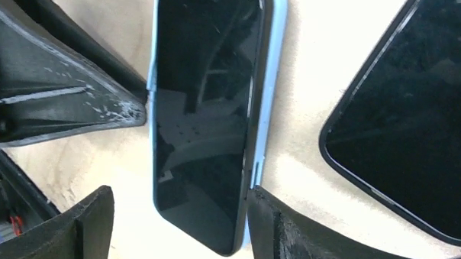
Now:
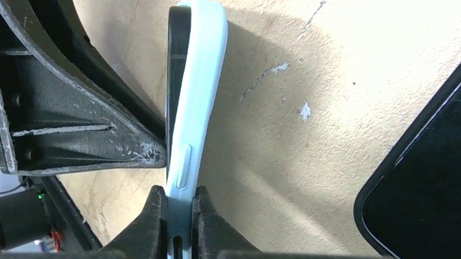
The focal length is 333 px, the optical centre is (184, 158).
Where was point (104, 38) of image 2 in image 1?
[74, 13]
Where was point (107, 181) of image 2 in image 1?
[75, 156]
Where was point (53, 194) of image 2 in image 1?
[11, 178]
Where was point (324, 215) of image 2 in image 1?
[292, 154]
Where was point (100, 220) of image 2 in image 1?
[67, 197]
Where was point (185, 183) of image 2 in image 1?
moved
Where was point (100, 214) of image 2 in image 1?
[67, 191]
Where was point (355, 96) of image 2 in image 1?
[315, 52]
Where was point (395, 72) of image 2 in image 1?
[346, 31]
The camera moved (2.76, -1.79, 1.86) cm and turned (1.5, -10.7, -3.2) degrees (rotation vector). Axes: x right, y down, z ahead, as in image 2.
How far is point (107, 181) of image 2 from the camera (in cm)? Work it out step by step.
Same point in image 1: (75, 156)
Lens distortion: small
Corrected for the turn = (75, 156) rotated by (-1.5, 10.7, 3.2) degrees = (141, 161)
Disparity in x = 141 - 107 = 34 px
Pixels from centre = 141 - 184 = -43 px
Depth = (focal length * move right - pixels from centre * move ahead) / disparity = (333 * 2.76 - (-43) * 1.86) / 34 = (919.08 - (-79.98)) / 34 = 999.06 / 34 = 29.4 cm
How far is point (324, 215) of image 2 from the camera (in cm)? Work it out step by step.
Same point in image 1: (292, 154)
Lens distortion: small
Corrected for the turn = (292, 154) rotated by (-1.5, 10.7, 3.2) degrees = (366, 171)
Disparity in y = 171 - 215 = -44 px
Pixels from centre = 171 - 158 = 13 px
Depth = (focal length * move down - pixels from centre * move ahead) / disparity = (333 * (-1.79) - 13 * 1.86) / (-44) = (-596.07 - 24.18) / (-44) = -620.25 / (-44) = 14.1 cm
